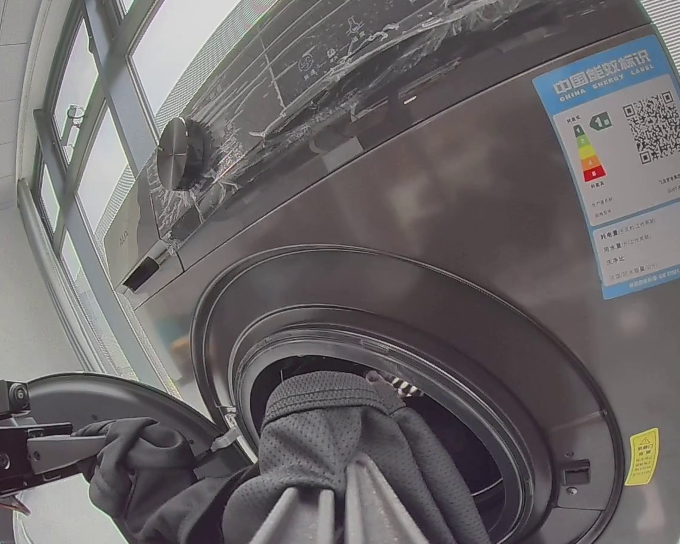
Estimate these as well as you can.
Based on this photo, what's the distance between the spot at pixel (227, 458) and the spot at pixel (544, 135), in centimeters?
Approximately 45.8 centimeters.
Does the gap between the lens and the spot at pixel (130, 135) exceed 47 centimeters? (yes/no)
Yes.
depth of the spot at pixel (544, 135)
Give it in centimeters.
Approximately 11.9 centimeters.
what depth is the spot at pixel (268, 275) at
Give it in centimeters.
Approximately 23.8 centimeters.
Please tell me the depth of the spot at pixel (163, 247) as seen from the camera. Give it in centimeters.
Approximately 28.4 centimeters.
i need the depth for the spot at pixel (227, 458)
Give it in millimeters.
Approximately 356 millimeters.
